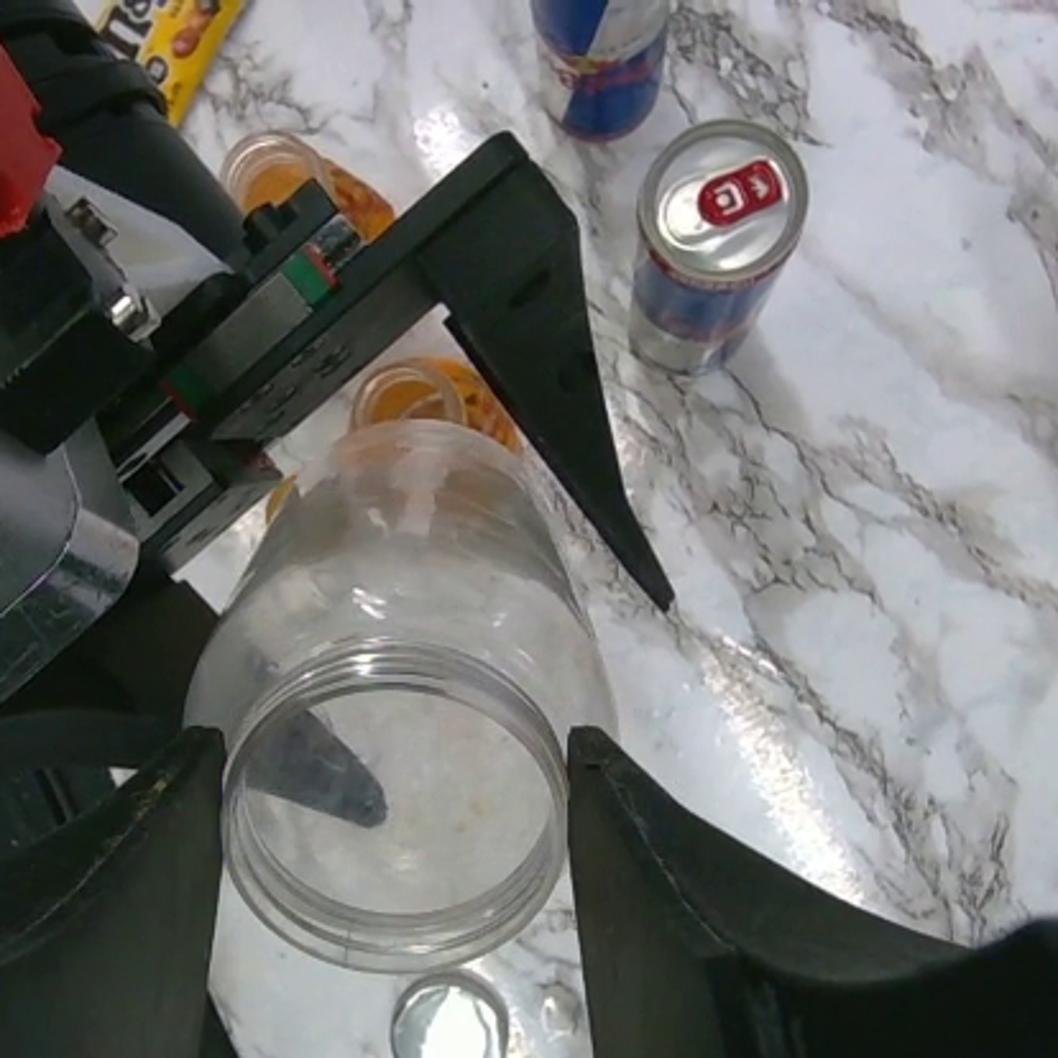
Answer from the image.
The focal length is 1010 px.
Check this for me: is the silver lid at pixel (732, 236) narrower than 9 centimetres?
yes
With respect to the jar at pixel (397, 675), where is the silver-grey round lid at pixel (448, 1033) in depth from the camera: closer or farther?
farther
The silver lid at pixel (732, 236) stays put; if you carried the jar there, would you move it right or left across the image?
right
